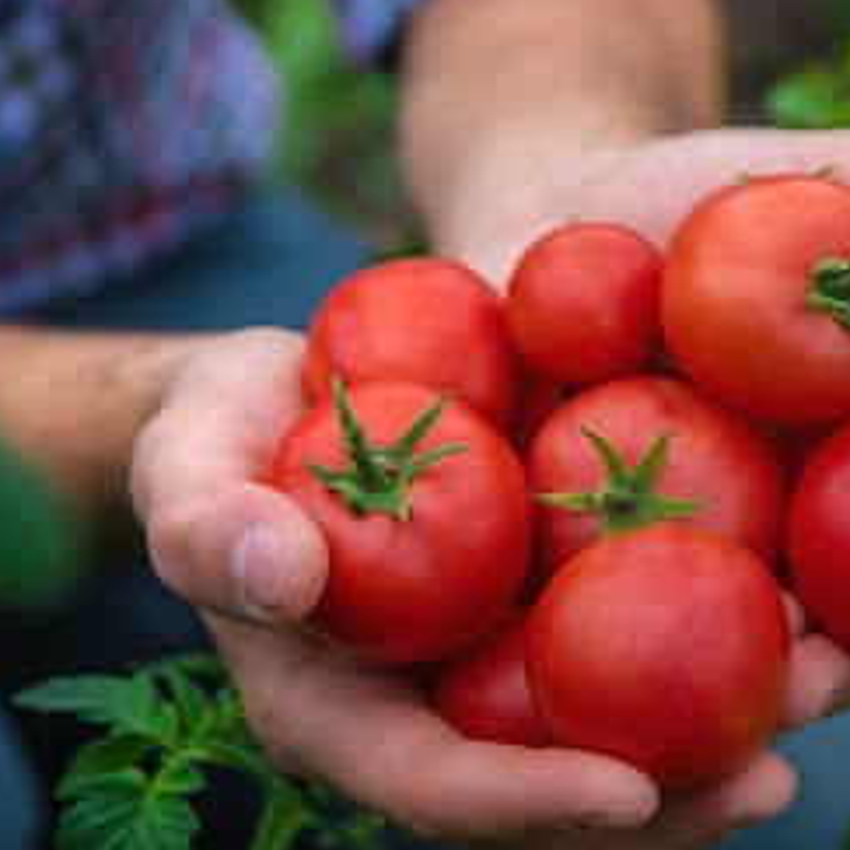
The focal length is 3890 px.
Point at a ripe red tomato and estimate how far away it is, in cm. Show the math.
Pixel: (407, 519)
Opposite edges: (362, 386), (452, 652)
Apparent span = √((452 - 362)² + (652 - 386)²) = 281 px
Real span ≈ 6.0 cm
Depth = focal length · real span / apparent span = 3890 · 6.0 / 281 = 83.1 cm
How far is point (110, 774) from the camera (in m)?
0.839
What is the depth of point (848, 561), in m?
0.831
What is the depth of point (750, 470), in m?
0.852
